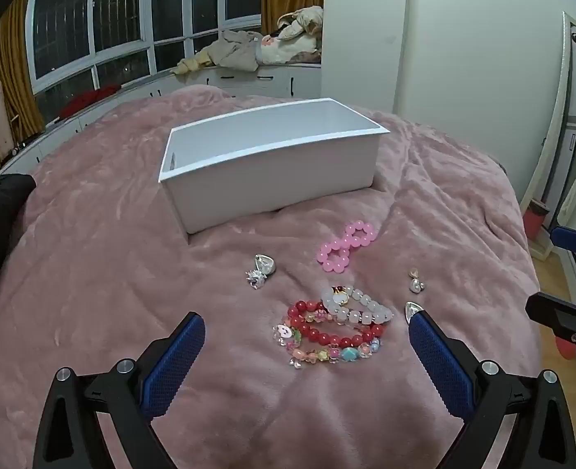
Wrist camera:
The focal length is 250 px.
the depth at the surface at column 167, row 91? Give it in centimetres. The depth is 175.3 centimetres.
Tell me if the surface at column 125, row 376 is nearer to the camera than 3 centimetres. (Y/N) N.
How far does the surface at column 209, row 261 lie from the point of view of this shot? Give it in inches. It's 10.7 inches away.
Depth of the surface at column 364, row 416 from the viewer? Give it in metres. 0.138 metres, roughly.
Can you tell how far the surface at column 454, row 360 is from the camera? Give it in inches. About 2.5 inches from the camera.
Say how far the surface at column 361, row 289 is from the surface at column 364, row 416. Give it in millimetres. It's about 128 millimetres.
